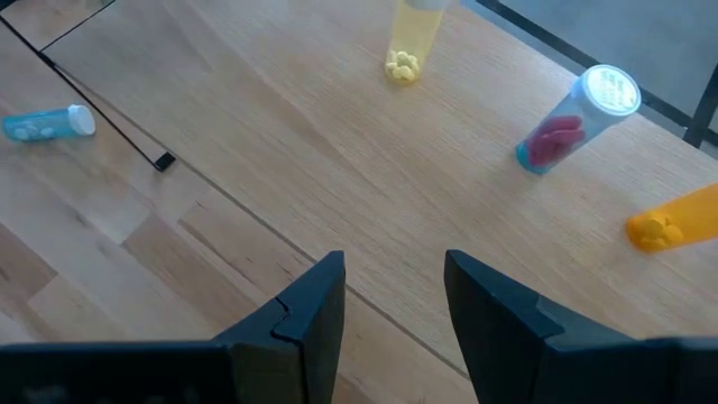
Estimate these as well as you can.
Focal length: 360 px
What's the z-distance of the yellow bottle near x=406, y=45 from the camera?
20cm
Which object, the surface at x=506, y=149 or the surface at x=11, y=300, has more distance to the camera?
The surface at x=11, y=300
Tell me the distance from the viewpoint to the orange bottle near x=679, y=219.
17cm
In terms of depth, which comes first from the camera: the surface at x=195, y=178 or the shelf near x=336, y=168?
The shelf near x=336, y=168
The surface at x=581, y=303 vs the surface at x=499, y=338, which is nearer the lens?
The surface at x=499, y=338
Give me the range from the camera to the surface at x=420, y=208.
19cm
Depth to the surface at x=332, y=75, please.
21cm
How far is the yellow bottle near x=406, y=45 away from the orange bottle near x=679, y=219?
16cm
